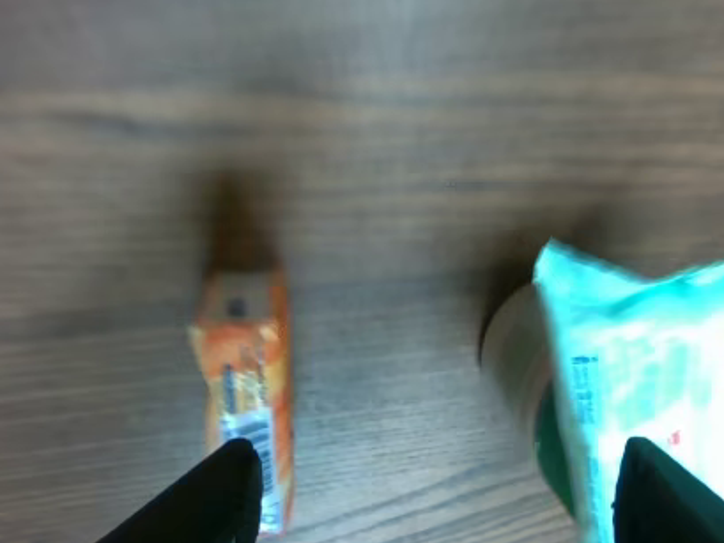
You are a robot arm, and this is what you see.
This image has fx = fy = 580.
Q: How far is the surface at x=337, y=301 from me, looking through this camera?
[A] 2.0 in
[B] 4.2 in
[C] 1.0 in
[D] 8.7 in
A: [D]
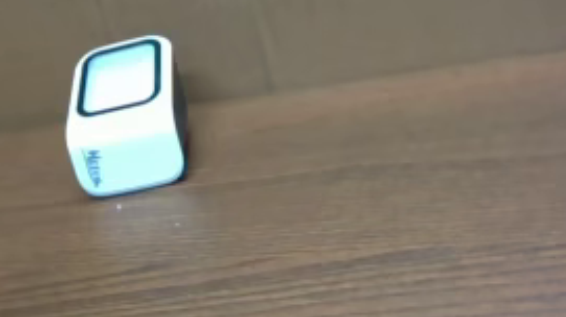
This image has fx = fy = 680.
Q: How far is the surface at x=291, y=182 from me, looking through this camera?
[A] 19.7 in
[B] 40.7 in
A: [A]
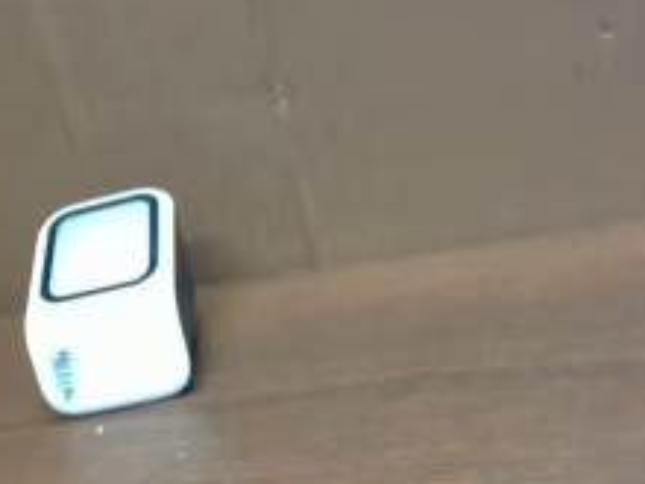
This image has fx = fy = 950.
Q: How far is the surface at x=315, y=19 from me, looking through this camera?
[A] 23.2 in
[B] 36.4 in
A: [A]
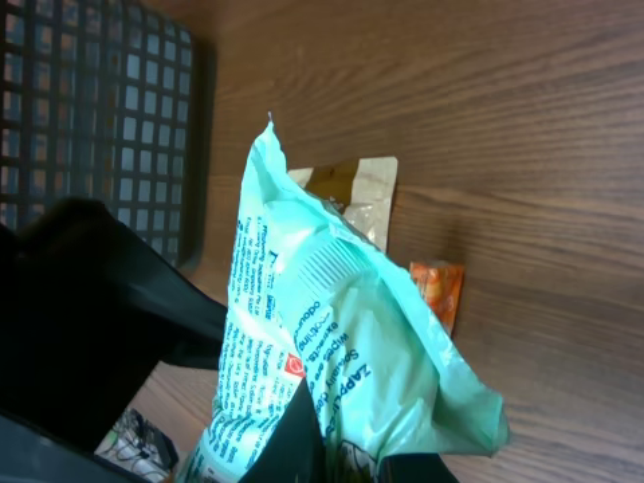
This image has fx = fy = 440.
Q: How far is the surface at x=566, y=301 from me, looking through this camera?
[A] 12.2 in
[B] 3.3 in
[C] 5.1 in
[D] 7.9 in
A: [A]
